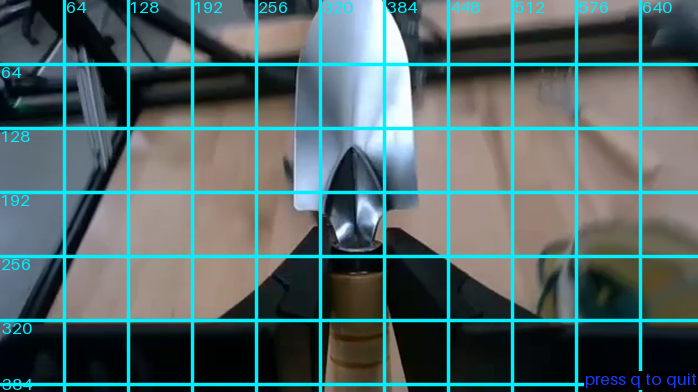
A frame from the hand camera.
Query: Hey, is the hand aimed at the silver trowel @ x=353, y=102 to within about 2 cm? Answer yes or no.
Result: no
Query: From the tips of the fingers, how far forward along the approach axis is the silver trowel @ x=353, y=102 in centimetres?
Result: 0.9
